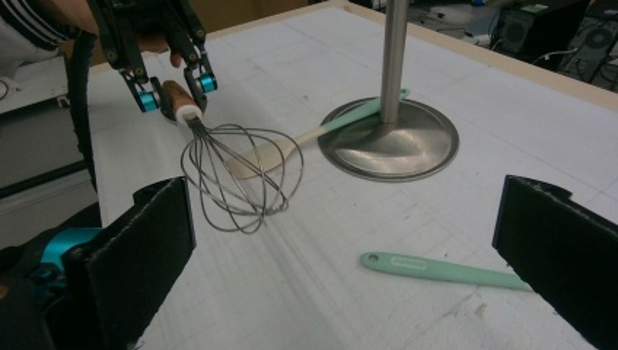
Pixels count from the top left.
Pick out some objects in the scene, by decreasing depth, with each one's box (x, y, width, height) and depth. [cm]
black computer tower: [491, 0, 98, 70], 135.9 cm
black computer tower: [560, 0, 58, 83], 131.6 cm
green and beige spatula: [226, 88, 184, 91], 32.6 cm
metal stand: [318, 0, 141, 181], 32.1 cm
green spatula: [360, 252, 172, 40], 22.5 cm

